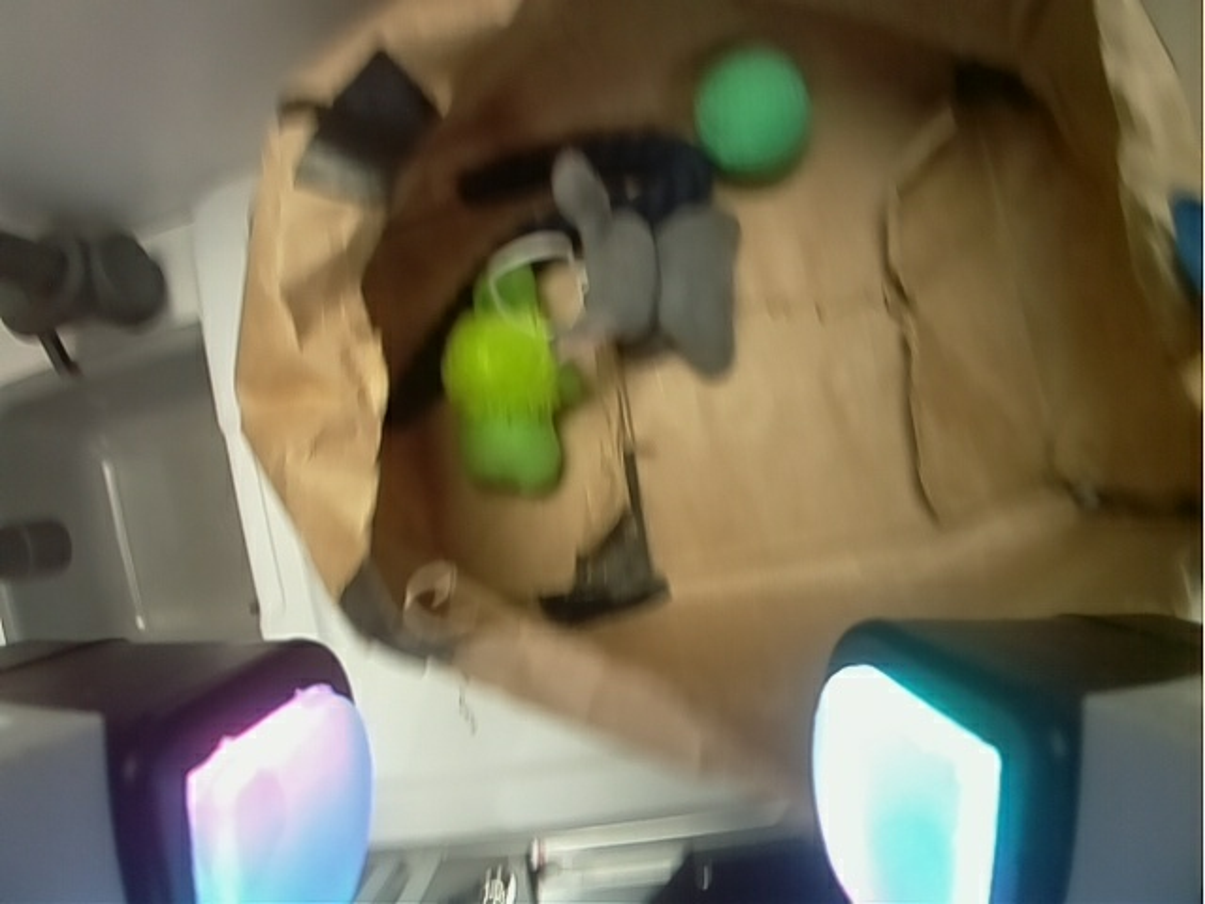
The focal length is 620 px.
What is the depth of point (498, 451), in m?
0.208
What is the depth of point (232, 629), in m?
0.266
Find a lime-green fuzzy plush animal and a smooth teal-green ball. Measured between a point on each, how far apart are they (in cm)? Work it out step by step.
Lime-green fuzzy plush animal: pixel (503, 388), depth: about 20.0 cm
Smooth teal-green ball: pixel (754, 113), depth: about 21.0 cm
Difference across the image: about 12.9 cm
Depth difference = 21.0 - 20.0 = 1.0 cm
Distance = sqrt(difference across the image^2 + depth difference^2) = sqrt(12.9^2 + 1.0^2) = 12.9 cm
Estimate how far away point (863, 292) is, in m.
0.228
